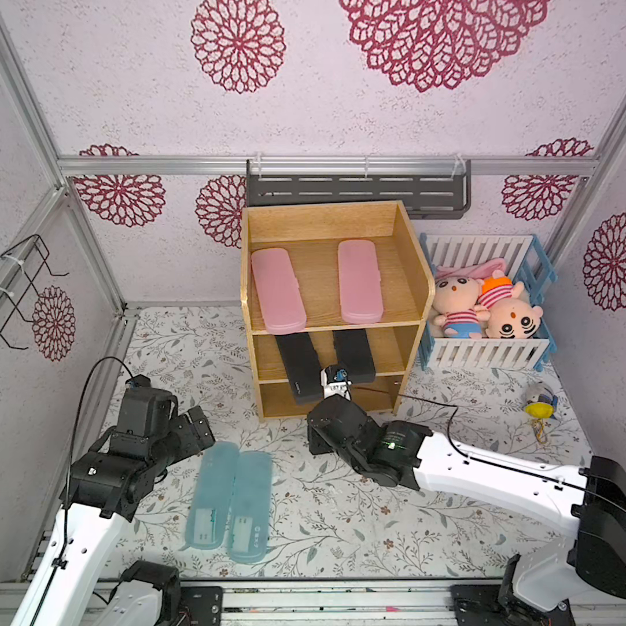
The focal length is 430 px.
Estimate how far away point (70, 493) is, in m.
0.476
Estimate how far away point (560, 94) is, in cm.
86.2
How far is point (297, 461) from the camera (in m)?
0.934
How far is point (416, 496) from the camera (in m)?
0.887
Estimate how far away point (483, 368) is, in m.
1.091
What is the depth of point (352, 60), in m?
0.811
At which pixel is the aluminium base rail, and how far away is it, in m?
(368, 609), 0.769 m
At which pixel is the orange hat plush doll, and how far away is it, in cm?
(500, 305), 106.1 cm
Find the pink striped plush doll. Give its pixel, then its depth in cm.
(457, 291), 105.1 cm
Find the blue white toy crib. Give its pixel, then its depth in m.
(525, 259), 1.155 m
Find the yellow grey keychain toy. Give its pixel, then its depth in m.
(544, 408), 0.974 m
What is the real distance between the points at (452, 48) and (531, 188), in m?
0.395
